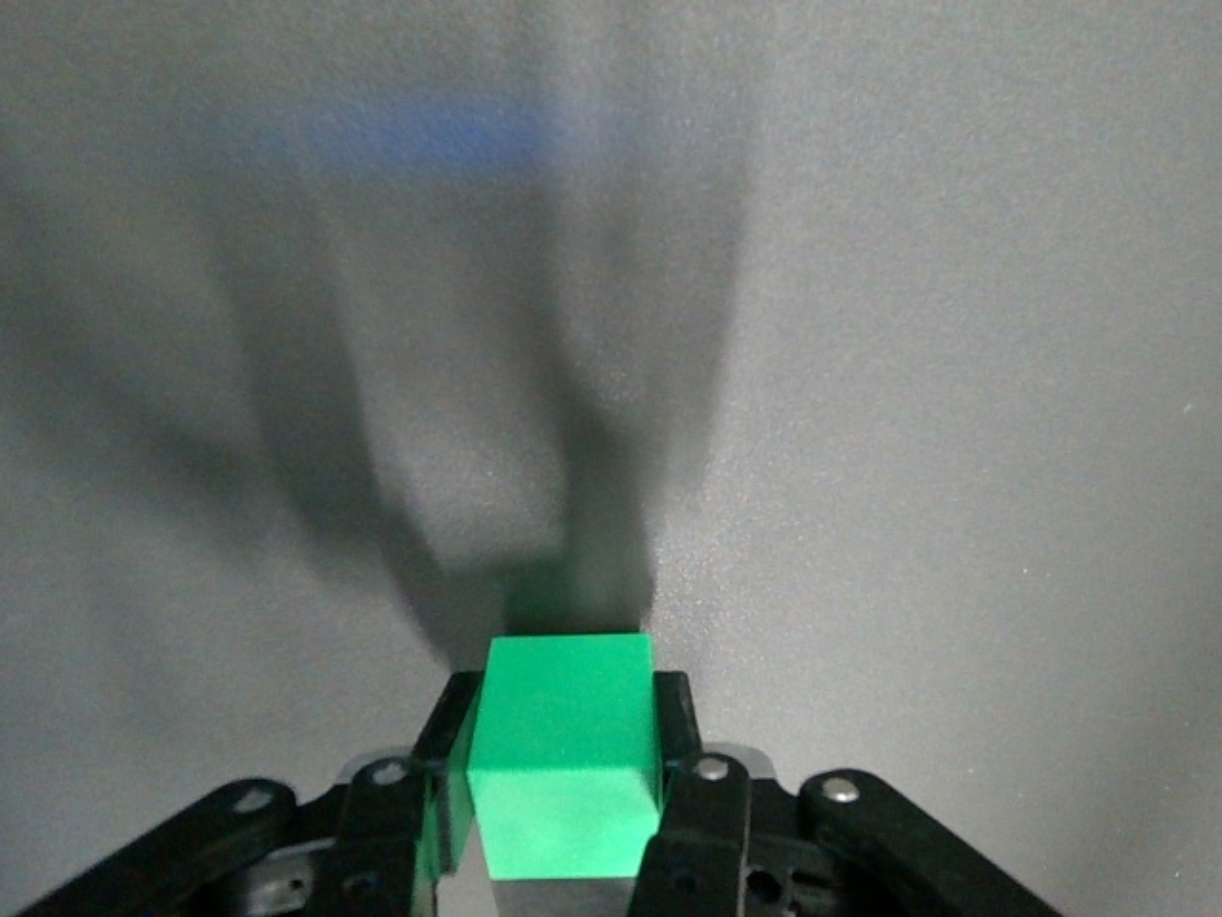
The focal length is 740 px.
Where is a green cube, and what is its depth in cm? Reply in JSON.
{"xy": [566, 768], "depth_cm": 13.2}
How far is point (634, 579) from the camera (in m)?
0.160
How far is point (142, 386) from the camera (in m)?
0.127
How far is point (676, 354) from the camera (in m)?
0.135
